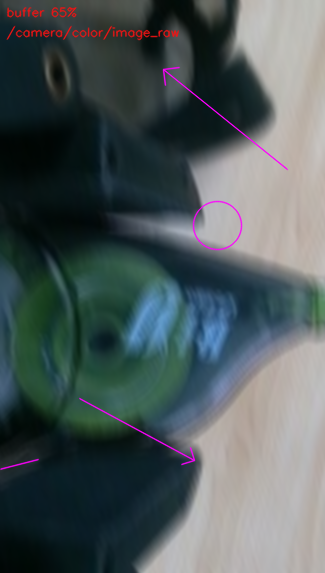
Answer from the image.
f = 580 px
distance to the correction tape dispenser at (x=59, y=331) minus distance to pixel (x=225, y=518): -16.9 cm
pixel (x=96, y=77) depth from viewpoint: 22.3 cm
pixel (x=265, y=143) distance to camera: 27.0 cm
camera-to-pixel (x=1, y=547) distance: 7.4 cm
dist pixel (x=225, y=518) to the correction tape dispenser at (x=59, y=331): 19.8 cm
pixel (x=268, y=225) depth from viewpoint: 26.9 cm
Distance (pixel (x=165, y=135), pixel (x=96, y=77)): 7.5 cm
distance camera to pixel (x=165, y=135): 16.4 cm
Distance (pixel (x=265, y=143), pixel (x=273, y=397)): 11.9 cm
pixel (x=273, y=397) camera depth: 26.7 cm
